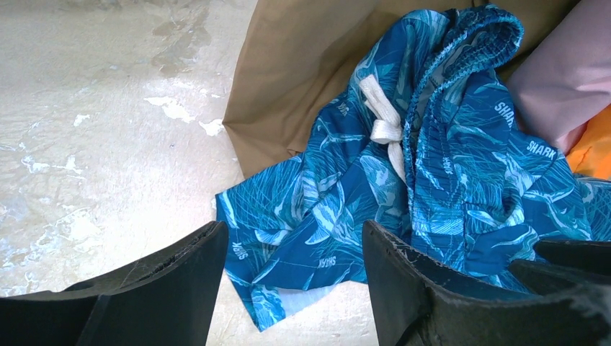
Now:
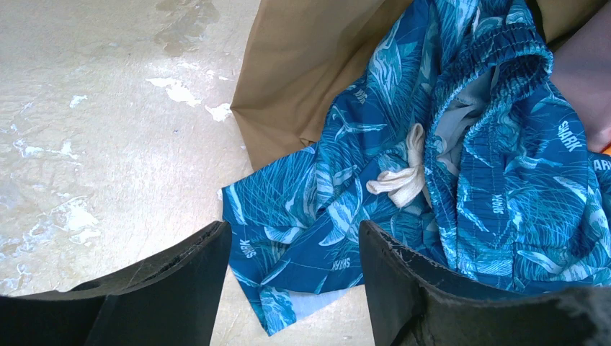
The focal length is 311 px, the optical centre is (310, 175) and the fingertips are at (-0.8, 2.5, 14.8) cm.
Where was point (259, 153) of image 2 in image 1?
[249, 163]
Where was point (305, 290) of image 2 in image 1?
[293, 286]
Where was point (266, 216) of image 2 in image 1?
[256, 220]
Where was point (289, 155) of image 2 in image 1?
[277, 164]
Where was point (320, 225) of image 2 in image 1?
[306, 225]
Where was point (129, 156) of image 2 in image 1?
[129, 170]
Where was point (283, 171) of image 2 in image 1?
[272, 178]
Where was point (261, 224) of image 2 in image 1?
[252, 228]
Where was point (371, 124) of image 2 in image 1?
[352, 134]
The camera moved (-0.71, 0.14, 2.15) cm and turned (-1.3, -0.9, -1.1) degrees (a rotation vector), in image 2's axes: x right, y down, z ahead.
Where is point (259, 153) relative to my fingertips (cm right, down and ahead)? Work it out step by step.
In image 1: (249, 163)
Lens distortion: small
Corrected for the turn = (249, 163) rotated by (1.3, 0.9, 1.1) degrees = (254, 155)
Shift in x = 254 - 259 = -5 px, too small to triangulate
Estimated depth ≈ 25.4 cm
Right of the camera = (x - centre x) · depth / focal length = (259 - 310) · 25.4 / 311 = -4.2 cm
Down from the camera = (y - centre y) · depth / focal length = (153 - 175) · 25.4 / 311 = -1.8 cm
Offset = (right, down, depth) - fingertips = (-4.2, -1.8, 25.4) - (-0.8, 2.5, 14.8) = (-3.4, -4.3, 10.6) cm
Between the fingers? no
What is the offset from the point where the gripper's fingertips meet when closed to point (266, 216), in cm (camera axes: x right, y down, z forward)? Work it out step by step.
In image 1: (256, 220)
Lens distortion: small
Corrected for the turn = (256, 220) rotated by (1.3, 0.9, 1.1) degrees = (260, 212)
Shift in x = 260 - 266 = -6 px, too small to triangulate
Estimated depth ≈ 24.1 cm
Right of the camera = (x - centre x) · depth / focal length = (266 - 310) · 24.1 / 311 = -3.4 cm
Down from the camera = (y - centre y) · depth / focal length = (216 - 175) · 24.1 / 311 = 3.2 cm
Offset = (right, down, depth) - fingertips = (-3.4, 3.2, 24.1) - (-0.8, 2.5, 14.8) = (-2.6, 0.7, 9.3) cm
Between the fingers? no
